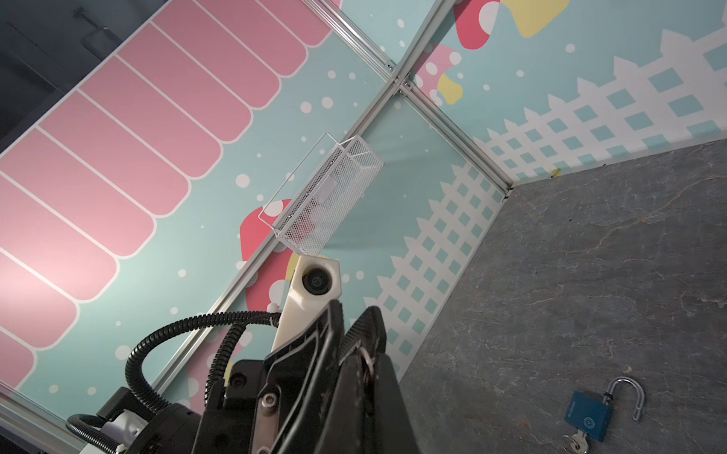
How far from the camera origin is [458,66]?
0.627 metres

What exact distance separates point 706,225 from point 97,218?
40.07 inches

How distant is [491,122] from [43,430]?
110.2cm

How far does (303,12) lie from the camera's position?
0.731 metres

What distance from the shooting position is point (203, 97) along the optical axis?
674 mm

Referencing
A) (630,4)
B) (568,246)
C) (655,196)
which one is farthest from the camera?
(568,246)

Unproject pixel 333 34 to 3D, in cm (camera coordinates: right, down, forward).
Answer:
(-7.8, -48.2, 74.6)

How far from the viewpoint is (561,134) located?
23.21 inches

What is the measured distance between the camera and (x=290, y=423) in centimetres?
11.3

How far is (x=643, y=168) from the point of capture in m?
0.453

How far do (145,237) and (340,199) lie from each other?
0.437 metres

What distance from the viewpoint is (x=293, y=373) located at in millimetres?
142

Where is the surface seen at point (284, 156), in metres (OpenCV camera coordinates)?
(-0.194, -0.164, 0.707)

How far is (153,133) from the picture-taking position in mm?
649

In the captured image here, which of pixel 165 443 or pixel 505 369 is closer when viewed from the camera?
pixel 165 443

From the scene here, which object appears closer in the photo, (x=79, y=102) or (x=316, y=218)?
(x=316, y=218)

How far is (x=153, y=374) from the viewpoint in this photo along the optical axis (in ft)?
2.059

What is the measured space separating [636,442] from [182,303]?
758 millimetres

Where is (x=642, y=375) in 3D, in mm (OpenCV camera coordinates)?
(302, 150, 310)

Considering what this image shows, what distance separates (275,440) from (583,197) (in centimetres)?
62.2

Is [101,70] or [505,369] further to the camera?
[101,70]

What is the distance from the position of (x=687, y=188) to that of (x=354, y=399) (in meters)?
0.546

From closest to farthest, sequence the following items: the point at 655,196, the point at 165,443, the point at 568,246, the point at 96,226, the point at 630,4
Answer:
1. the point at 165,443
2. the point at 630,4
3. the point at 655,196
4. the point at 568,246
5. the point at 96,226
